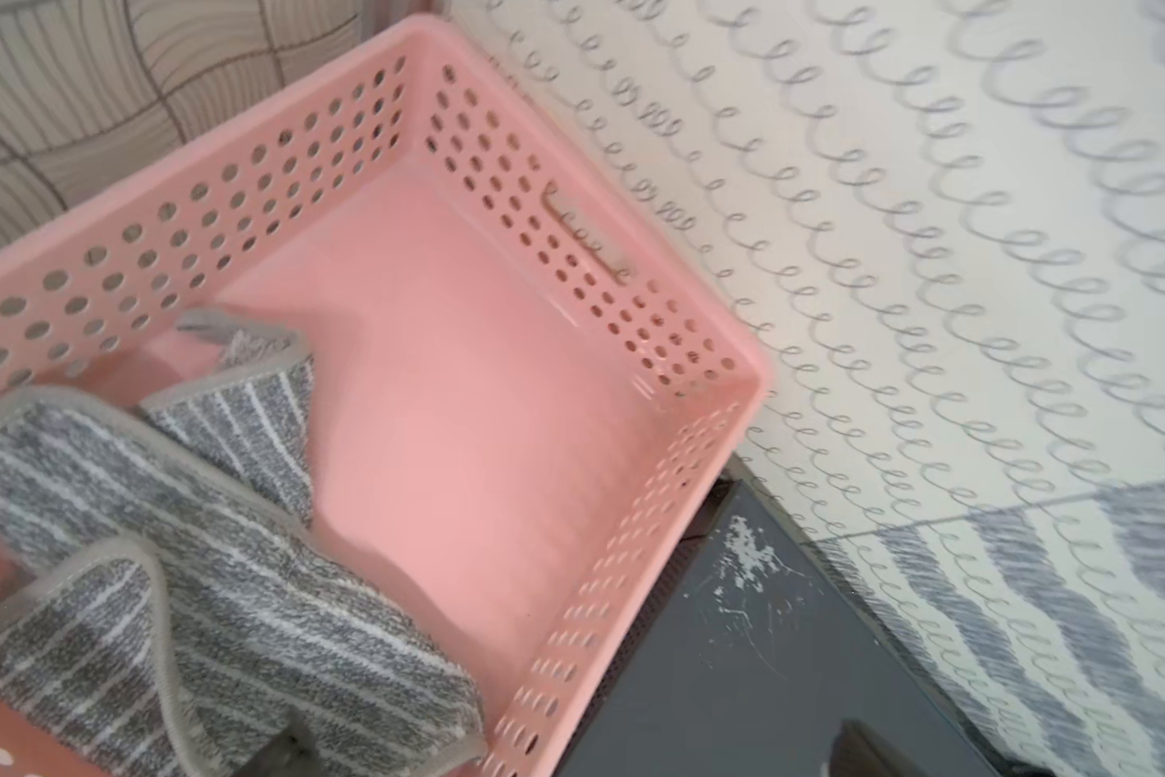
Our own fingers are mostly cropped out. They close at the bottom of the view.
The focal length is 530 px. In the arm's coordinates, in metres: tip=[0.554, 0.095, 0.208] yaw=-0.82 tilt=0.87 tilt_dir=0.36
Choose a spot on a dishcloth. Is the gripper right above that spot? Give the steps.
Dishcloth: pixel (220, 613)
Where the gripper would land: (419, 683)
Offset right in the picture ≈ -0.083 m
Offset up in the picture ≈ 0.028 m
Picture right, in the arm's axes = (cos(yaw), sin(yaw)) = (cos(-0.82), sin(-0.82)) = (0.682, -0.731)
Picture up, in the arm's axes = (-sin(yaw), cos(yaw)) = (0.731, 0.682)
Move = offset right × picture right + offset up × picture up = -0.083 × (0.682, -0.731) + 0.028 × (0.731, 0.682) = (-0.036, 0.080) m
New position = tip + move = (0.554, 0.095) + (-0.036, 0.080) = (0.518, 0.175) m
Distance to move = √((-0.036)² + 0.080²) = 0.088 m
Lined up (within 0.02 m)? 0.088 ≥ 0.02, so no
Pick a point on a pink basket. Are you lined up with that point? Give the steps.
Pink basket: pixel (333, 142)
Where the gripper would land: (419, 683)
Offset right in the picture ≈ -0.066 m
Offset up in the picture ≈ 0.237 m
Picture right, in the arm's axes = (cos(yaw), sin(yaw)) = (cos(-0.82), sin(-0.82)) = (0.682, -0.731)
Picture up, in the arm's axes = (-sin(yaw), cos(yaw)) = (0.731, 0.682)
Move = offset right × picture right + offset up × picture up = -0.066 × (0.682, -0.731) + 0.237 × (0.731, 0.682) = (0.128, 0.210) m
New position = tip + move = (0.554, 0.095) + (0.128, 0.210) = (0.682, 0.305) m
Distance to move = √(0.128² + 0.210²) = 0.246 m
Lined up (within 0.02 m)? 0.246 ≥ 0.02, so no
